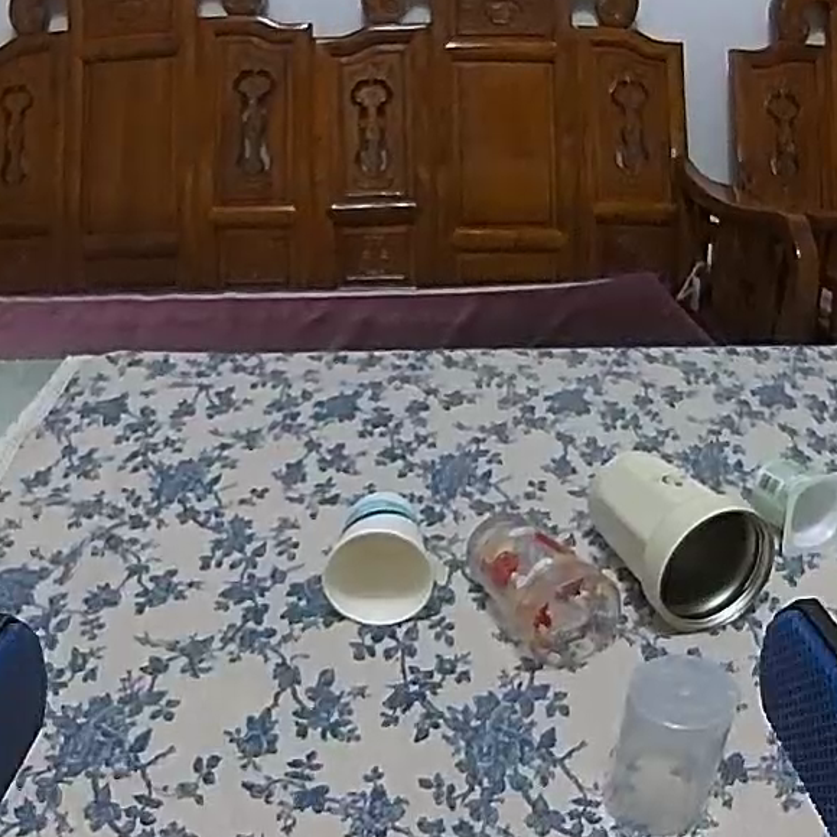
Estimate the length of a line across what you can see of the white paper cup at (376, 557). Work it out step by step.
Physical size ≈ 6.9 cm
Edges: (337, 540), (433, 583)
Apparent size = √((433 - 337)² + (583 - 540)²) = 105 px
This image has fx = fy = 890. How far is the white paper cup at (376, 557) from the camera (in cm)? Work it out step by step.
Distance = focal length × physical size / apparent size = 890 × 6.9 / 105 = 58.5 cm
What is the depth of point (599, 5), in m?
1.590
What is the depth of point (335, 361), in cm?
99.7
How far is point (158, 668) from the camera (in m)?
0.522
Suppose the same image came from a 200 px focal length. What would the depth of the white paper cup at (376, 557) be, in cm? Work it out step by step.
Distance = focal length × physical size / apparent size = 200 × 6.9 / 105 = 13.1 cm
